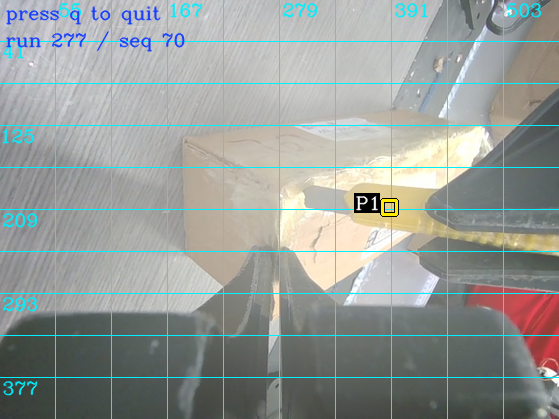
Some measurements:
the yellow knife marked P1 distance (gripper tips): 5.6 centimeters
